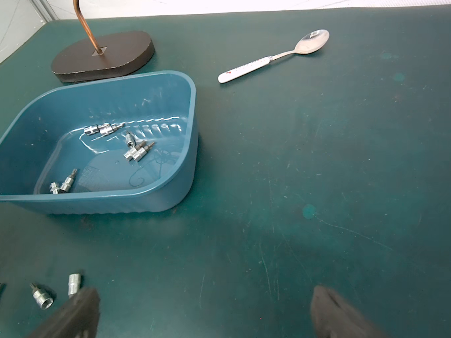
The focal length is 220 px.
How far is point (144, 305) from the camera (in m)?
0.212
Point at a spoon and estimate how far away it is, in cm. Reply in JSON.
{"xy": [315, 40], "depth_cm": 36.1}
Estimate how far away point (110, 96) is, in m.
0.333
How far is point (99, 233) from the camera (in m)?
0.262
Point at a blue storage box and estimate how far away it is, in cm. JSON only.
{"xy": [43, 146], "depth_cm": 32.7}
